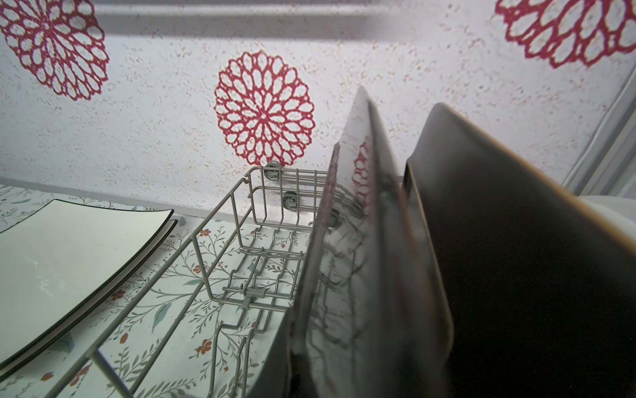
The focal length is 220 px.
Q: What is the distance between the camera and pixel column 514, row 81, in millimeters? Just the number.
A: 275
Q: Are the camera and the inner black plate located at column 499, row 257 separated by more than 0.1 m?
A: nope
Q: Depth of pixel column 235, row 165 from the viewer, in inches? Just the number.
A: 16.3
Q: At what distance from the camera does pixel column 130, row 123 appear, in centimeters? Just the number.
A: 41.3
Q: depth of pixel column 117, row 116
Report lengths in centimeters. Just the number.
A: 41.1
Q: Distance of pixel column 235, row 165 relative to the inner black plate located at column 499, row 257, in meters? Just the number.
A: 0.410
